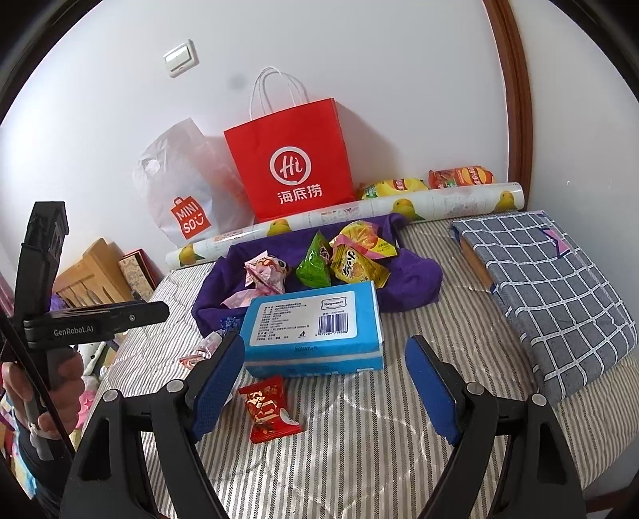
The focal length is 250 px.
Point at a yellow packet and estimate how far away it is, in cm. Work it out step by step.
Location: (349, 265)
Endpoints: (333, 257), (385, 283)
Size in the image = √((385 − 333)² + (283 − 257)²) = 58 px
Real size ≈ 8.3 cm
Depth = focal length × real size ÷ size in the image = 250 × 8.3 ÷ 58 = 35.8 cm
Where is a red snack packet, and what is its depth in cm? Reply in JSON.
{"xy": [264, 397], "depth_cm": 22.7}
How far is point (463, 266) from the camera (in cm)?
34.3
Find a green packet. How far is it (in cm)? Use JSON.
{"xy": [314, 272], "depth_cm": 36.7}
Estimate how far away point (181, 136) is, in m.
0.394
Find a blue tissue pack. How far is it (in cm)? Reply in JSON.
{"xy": [320, 330], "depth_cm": 23.9}
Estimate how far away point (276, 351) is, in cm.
23.6
